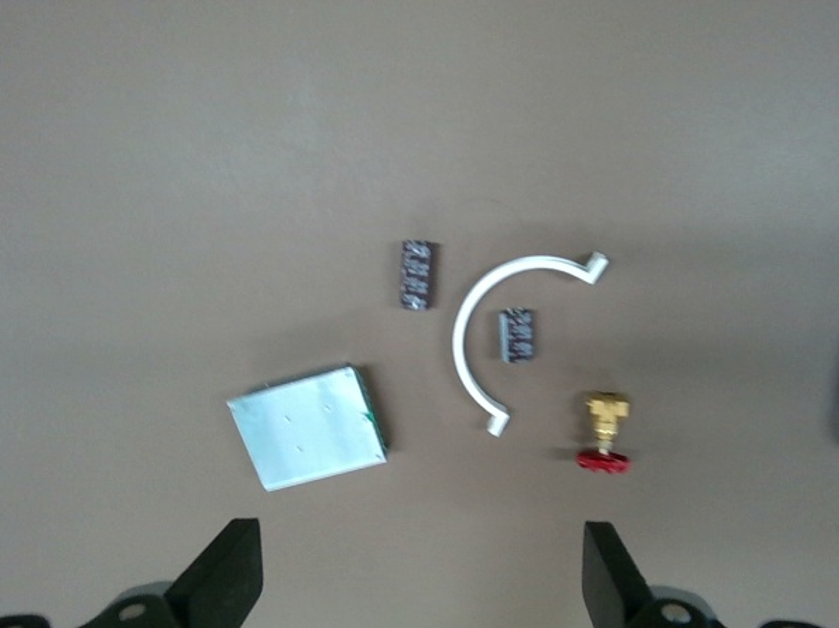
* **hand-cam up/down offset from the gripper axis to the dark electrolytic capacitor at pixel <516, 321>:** Up by 2 in.
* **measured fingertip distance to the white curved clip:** 15 in.
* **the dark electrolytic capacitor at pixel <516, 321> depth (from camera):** 20 in.
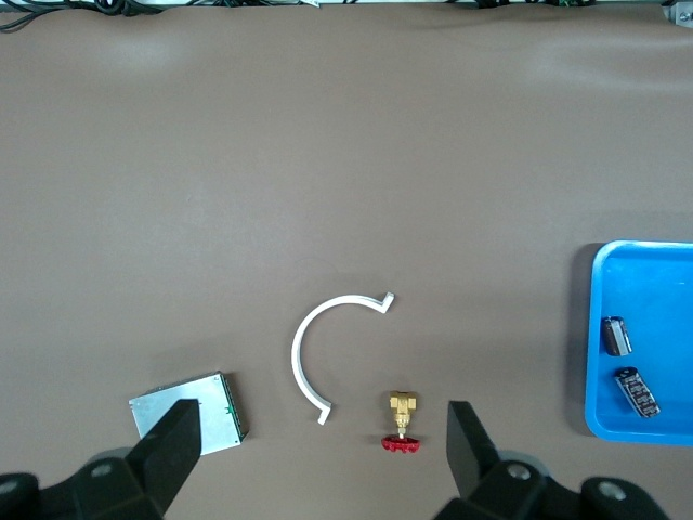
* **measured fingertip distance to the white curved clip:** 16 in.
